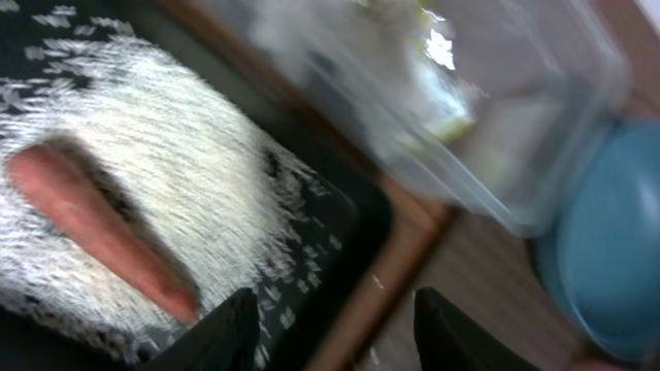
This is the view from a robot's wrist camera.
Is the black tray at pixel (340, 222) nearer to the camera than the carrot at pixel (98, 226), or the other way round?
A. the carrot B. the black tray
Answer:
A. the carrot
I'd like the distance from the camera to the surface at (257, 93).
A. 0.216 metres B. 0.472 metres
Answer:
A. 0.216 metres
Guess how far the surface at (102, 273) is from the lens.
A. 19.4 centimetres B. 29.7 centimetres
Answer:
A. 19.4 centimetres
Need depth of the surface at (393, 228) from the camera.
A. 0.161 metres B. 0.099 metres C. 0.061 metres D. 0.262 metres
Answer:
D. 0.262 metres
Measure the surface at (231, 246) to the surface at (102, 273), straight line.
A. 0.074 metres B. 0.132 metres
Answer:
A. 0.074 metres
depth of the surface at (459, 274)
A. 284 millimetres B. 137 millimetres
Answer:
A. 284 millimetres
